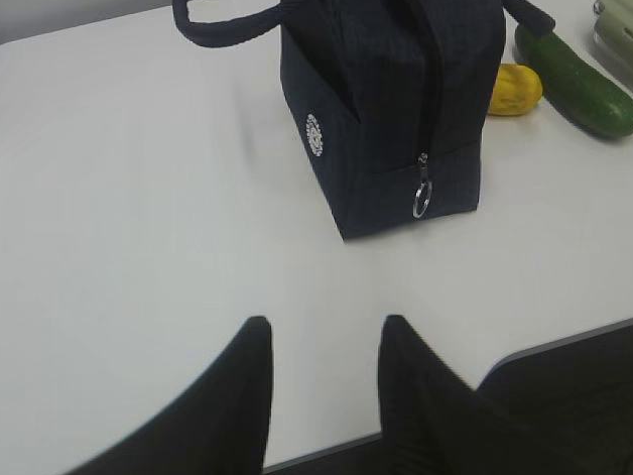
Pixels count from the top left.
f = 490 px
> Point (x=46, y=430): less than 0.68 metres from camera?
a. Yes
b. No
a.
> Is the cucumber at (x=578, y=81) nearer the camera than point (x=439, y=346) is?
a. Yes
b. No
b.
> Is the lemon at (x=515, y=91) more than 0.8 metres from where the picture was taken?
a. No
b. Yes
a.
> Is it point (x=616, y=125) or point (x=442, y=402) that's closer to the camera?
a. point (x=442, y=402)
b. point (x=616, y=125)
a.
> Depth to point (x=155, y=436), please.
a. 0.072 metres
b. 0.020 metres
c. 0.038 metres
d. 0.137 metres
a.
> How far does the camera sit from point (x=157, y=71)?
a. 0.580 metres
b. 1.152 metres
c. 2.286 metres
a.
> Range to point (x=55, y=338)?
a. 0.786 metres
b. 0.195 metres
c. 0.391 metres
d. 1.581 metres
c.
